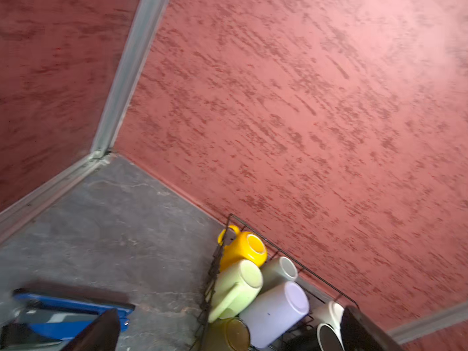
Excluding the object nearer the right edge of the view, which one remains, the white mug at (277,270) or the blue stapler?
the blue stapler
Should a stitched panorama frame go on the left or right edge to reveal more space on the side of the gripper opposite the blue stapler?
right
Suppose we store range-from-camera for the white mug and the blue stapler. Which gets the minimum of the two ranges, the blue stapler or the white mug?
the blue stapler
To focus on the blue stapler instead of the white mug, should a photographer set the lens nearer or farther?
nearer
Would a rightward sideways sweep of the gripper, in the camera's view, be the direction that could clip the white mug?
yes
